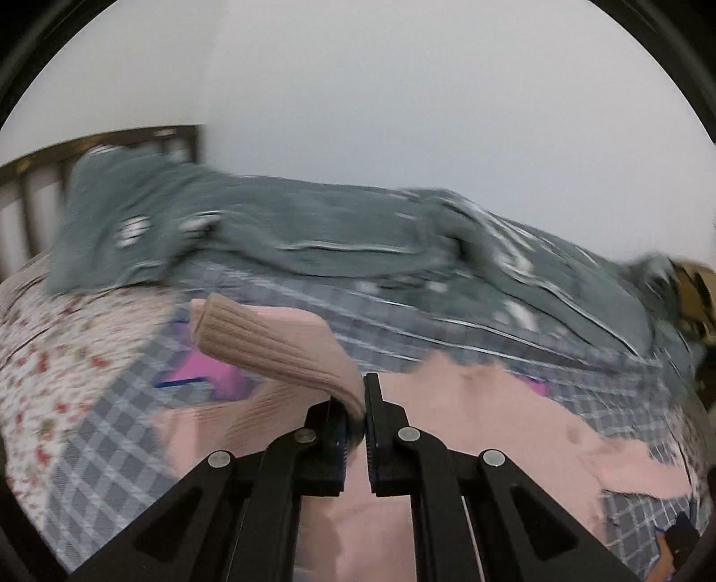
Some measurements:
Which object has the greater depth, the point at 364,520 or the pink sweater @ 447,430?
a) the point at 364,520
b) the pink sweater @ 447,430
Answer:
b) the pink sweater @ 447,430
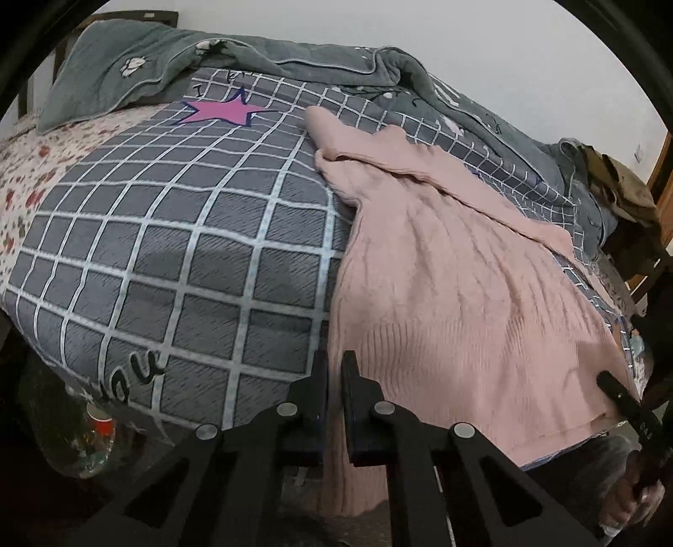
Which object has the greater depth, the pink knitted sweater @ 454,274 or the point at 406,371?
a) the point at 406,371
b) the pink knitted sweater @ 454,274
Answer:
b) the pink knitted sweater @ 454,274
